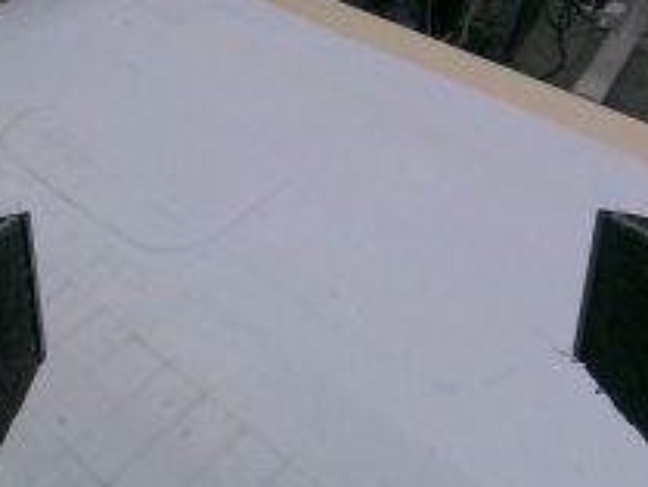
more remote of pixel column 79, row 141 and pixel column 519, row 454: Pixel column 79, row 141
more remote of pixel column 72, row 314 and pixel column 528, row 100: Pixel column 528, row 100
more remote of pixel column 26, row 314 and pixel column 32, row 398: Pixel column 32, row 398
